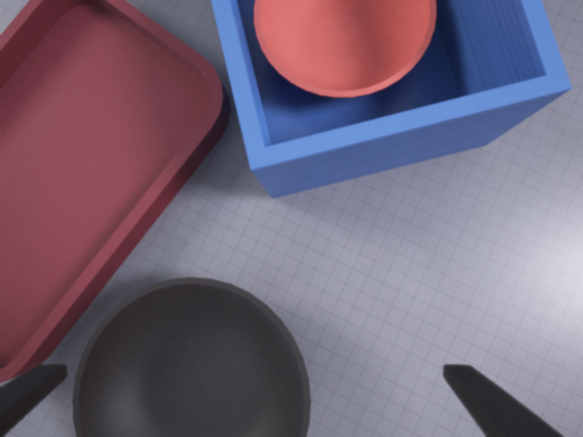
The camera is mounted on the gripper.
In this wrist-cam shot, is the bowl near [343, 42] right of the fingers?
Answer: yes
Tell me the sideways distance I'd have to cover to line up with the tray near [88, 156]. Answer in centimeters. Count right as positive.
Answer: -10
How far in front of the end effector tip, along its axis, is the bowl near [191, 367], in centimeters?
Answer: 8
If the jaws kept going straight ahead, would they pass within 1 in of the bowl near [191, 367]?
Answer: no
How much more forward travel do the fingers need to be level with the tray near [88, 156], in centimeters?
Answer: 11
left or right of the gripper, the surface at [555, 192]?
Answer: right
